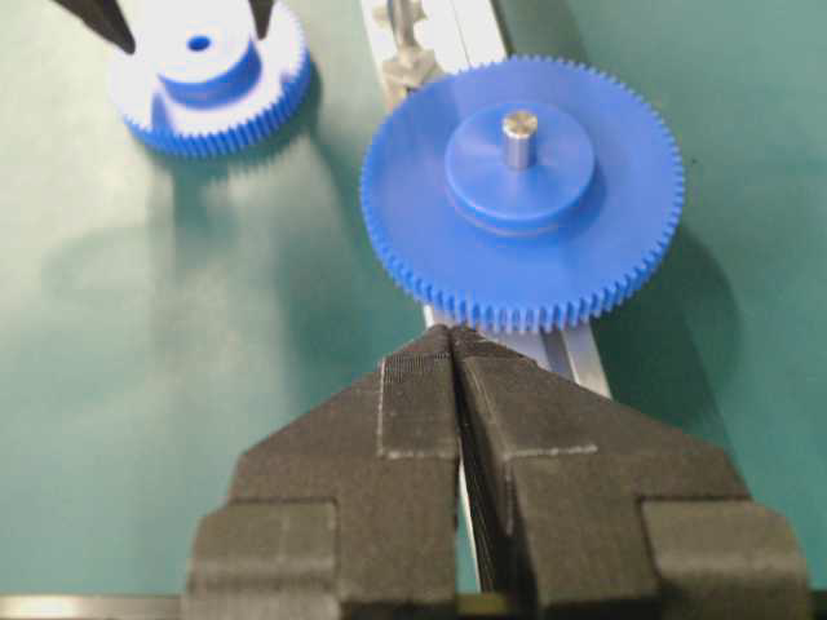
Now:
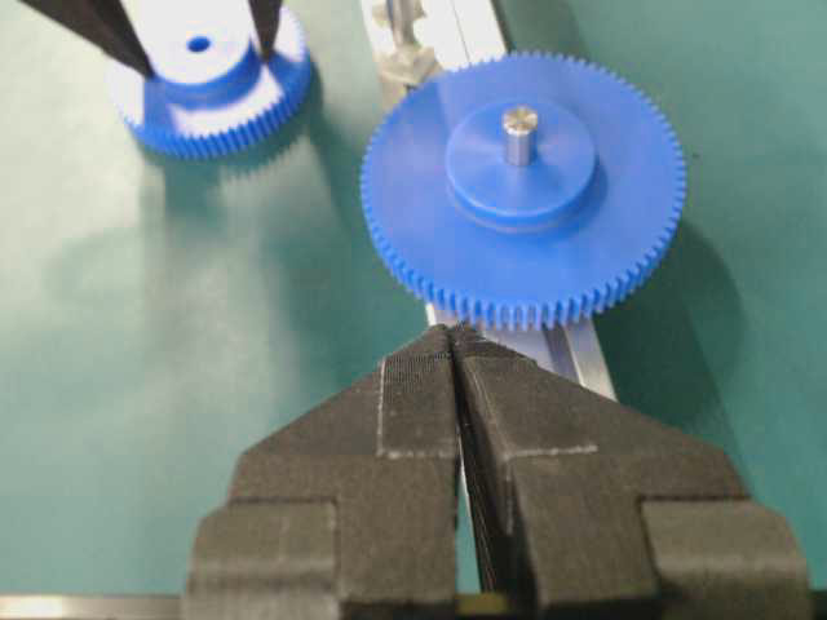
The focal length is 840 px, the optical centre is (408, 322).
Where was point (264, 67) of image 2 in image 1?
[264, 67]
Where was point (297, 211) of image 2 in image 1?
[297, 212]
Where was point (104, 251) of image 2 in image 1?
[102, 250]
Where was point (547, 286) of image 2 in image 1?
[546, 289]
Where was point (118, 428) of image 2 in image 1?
[116, 427]
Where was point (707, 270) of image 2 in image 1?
[705, 274]
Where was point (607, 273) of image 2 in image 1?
[605, 277]
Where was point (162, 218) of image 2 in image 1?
[161, 218]
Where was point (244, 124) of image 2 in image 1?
[244, 124]
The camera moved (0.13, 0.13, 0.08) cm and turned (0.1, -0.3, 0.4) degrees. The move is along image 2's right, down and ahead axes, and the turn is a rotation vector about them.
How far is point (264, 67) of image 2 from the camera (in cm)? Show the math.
Match in image 1: (264, 67)
Lens distortion: small
Without the rotation = (264, 67) rotated by (-0.1, 0.3, -0.4) degrees = (267, 70)
Parallax in x = 267 − 264 = 3 px, too small to triangulate
Depth by eye ≈ 41.2 cm
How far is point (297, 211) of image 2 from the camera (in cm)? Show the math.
Match in image 1: (297, 212)
Lens distortion: small
Without the rotation = (297, 212) rotated by (-0.1, 0.3, -0.4) degrees = (301, 214)
Parallax in x = 301 − 297 = 4 px, too small to triangulate
Depth by eye ≈ 38.4 cm
